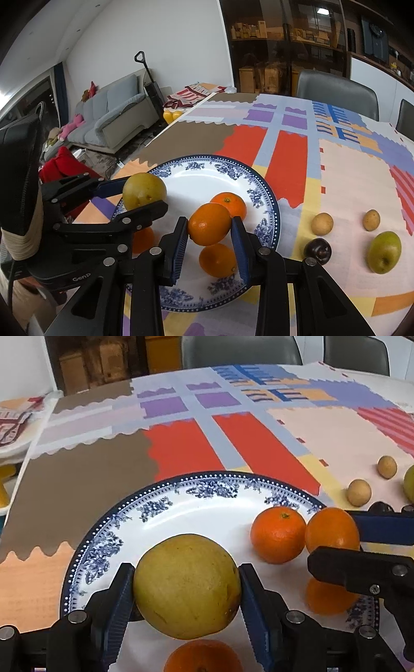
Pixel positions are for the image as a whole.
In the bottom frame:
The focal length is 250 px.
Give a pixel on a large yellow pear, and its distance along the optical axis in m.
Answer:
(186, 584), 0.091 m

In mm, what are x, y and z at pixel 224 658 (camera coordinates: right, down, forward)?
(10, 73, 104)

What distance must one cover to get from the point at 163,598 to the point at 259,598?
3.6 cm

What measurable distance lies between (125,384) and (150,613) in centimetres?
49.6

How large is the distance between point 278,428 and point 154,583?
287mm

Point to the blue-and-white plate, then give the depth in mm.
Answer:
(200, 488), 219 mm

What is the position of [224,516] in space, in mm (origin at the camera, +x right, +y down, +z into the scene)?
(14, 10, 205)

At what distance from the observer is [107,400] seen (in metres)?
0.40

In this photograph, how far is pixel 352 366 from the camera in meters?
0.77

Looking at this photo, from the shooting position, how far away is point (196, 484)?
0.723 ft

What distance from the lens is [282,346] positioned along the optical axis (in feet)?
1.98

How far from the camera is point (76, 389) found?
1.02 metres

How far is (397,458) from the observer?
28.8cm

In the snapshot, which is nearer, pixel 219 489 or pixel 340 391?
pixel 219 489

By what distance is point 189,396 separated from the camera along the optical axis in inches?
15.69

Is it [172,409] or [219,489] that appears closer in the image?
[219,489]

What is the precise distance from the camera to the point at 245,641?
13.6 centimetres

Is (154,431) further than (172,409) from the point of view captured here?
No

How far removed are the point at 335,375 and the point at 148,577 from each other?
710 millimetres
